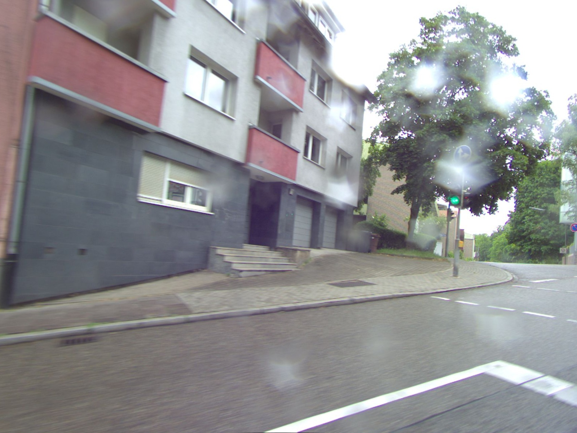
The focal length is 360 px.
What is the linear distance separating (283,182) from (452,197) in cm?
600

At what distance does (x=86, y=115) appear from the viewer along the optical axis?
7276mm

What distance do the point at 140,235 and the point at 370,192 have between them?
32.3 meters

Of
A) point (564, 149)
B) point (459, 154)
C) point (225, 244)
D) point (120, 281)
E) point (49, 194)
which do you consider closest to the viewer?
point (49, 194)

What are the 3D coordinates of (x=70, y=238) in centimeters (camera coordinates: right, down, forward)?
(-435, 43, 702)

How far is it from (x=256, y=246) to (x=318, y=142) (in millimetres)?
5881

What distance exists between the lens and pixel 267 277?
976 centimetres

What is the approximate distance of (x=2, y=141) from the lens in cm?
630

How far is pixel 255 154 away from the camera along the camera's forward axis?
11394 mm

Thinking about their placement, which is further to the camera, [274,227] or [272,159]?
[274,227]

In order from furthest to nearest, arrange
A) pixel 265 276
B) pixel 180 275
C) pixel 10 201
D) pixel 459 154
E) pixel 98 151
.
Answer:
pixel 459 154, pixel 265 276, pixel 180 275, pixel 98 151, pixel 10 201

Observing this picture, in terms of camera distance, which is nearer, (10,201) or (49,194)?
(10,201)

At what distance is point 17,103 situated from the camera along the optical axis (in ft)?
20.8

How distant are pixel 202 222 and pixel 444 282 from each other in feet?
23.3

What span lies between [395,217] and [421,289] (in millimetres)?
28932

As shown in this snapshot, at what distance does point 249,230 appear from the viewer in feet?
45.1

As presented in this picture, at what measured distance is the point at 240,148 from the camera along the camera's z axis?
36.2 ft

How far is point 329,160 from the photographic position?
1625 centimetres

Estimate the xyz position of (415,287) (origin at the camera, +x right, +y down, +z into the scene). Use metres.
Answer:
(3.30, 1.76, 9.25)

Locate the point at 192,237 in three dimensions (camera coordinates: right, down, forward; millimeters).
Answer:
(-2665, 561, 9750)

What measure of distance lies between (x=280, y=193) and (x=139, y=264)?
6.21 meters

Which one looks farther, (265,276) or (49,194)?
(265,276)

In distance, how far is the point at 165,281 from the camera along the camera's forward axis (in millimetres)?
8715
